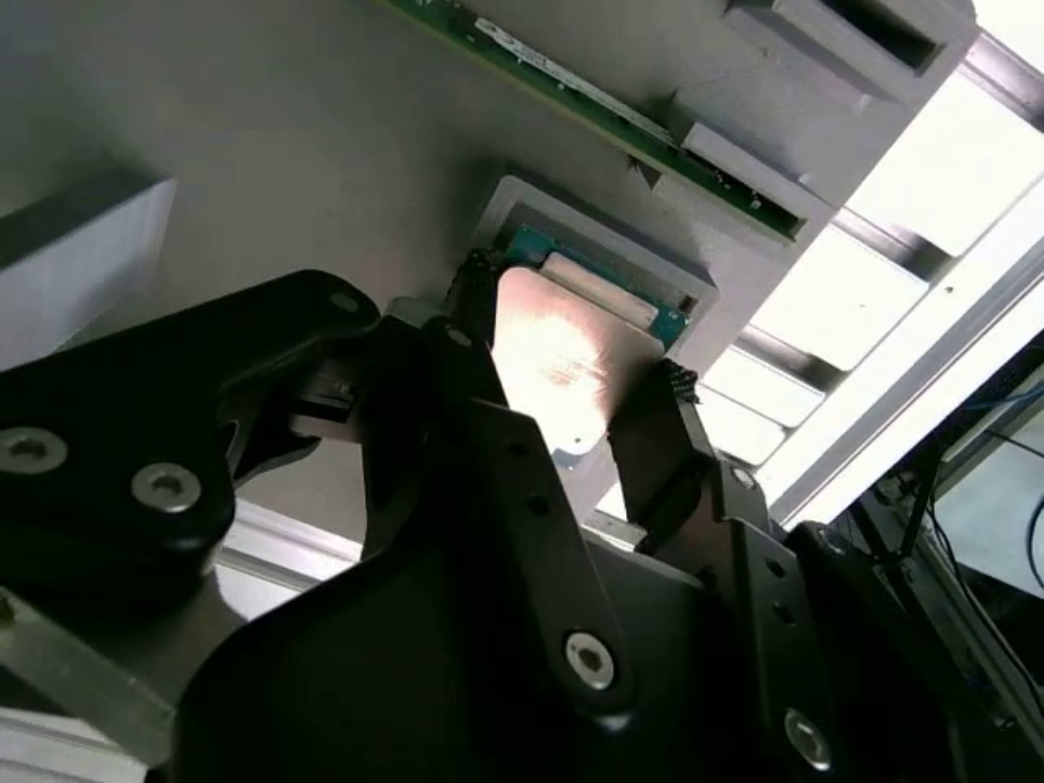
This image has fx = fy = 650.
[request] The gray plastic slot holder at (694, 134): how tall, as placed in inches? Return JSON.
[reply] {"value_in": 1.2}
